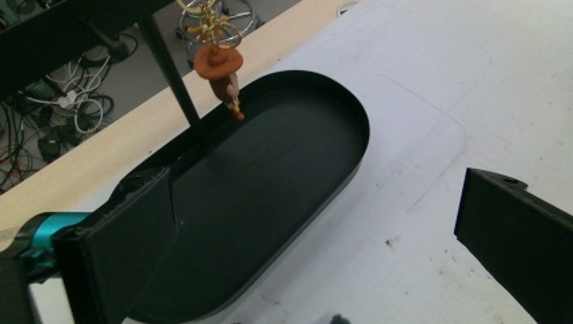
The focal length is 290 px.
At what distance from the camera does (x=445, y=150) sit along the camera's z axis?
0.32 m

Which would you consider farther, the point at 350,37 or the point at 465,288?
the point at 350,37

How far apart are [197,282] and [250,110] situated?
0.19 m

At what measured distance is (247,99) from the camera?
34.2cm

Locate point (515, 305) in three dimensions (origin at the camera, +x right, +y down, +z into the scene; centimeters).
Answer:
(19.2, 12.1, 24.5)

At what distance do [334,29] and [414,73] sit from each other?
12.8 cm

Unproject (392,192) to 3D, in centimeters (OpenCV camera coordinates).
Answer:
(10.7, 3.0, 29.5)

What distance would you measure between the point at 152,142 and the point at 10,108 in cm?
119.7

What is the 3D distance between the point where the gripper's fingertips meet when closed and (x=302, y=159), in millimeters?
201

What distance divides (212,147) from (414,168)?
0.22m

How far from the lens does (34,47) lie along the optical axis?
14.2 cm

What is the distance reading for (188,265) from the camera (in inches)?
10.49

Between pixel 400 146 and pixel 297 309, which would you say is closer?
pixel 297 309

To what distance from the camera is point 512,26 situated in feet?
1.32

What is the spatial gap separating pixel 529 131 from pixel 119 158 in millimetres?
469

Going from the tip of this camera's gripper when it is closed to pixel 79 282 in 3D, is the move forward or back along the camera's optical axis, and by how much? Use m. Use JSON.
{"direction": "back", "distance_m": 0.058}

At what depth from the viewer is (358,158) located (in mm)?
310

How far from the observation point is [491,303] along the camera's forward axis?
246 mm

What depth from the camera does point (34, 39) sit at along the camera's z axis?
0.14 meters

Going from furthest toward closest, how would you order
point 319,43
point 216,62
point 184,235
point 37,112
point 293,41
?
point 37,112 → point 293,41 → point 319,43 → point 184,235 → point 216,62

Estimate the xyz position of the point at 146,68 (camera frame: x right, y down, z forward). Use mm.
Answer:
(-607, -408, 1264)

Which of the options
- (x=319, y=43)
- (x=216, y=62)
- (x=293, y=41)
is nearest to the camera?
(x=216, y=62)

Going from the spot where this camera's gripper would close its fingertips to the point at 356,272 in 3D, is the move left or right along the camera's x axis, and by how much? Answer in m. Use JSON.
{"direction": "right", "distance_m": 0.052}

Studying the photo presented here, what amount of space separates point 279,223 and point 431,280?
0.473 ft

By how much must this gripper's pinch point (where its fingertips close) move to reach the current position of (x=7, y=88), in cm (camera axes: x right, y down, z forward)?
(-14.8, -4.4, 3.1)

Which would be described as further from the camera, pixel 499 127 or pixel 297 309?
pixel 499 127

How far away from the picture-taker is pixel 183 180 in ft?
1.00
